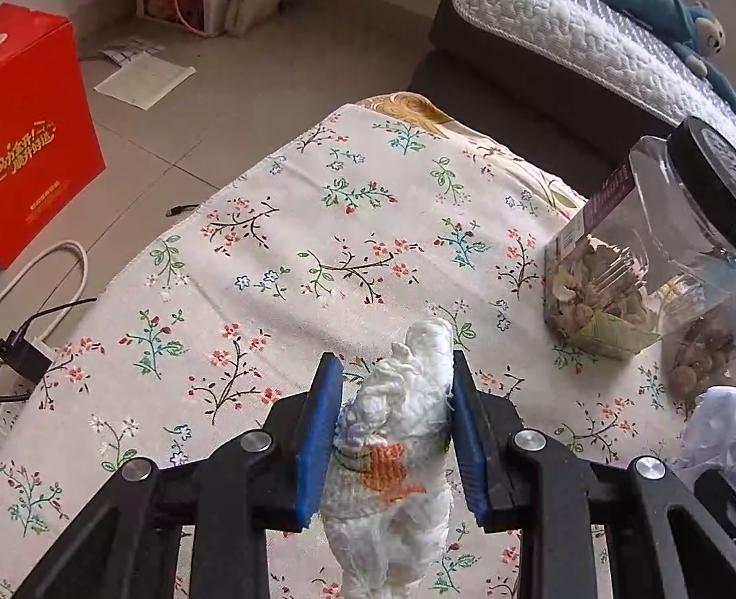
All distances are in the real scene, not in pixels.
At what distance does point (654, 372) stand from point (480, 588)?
220 mm

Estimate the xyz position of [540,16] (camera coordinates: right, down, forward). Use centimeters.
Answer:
(19.8, -32.8, 35.6)

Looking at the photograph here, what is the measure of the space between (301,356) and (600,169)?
18.10 inches

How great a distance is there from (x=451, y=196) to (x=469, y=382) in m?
0.225

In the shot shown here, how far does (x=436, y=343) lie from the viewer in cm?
10.7

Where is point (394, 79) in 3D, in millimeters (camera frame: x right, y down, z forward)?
(56, -501, 827)

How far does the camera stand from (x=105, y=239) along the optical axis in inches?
19.70

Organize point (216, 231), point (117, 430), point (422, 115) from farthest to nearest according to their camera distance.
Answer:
point (422, 115) > point (216, 231) > point (117, 430)

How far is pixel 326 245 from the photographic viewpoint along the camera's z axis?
0.264m

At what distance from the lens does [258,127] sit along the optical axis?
66.8cm

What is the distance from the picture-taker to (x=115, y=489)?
6.1 cm

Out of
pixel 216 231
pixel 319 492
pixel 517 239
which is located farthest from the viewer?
pixel 517 239

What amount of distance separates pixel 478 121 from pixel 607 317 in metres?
0.330

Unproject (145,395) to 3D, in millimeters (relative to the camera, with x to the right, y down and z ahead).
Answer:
(-120, 54, 191)

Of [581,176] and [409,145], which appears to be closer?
[409,145]

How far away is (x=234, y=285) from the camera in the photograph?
0.234 m

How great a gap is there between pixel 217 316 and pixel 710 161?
0.924 feet

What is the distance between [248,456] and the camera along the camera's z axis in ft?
0.243

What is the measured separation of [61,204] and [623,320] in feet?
2.388

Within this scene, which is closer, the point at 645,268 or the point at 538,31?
the point at 645,268

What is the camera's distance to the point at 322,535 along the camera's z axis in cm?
17.9

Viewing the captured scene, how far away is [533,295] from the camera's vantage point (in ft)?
0.910

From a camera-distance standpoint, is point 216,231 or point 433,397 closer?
point 433,397
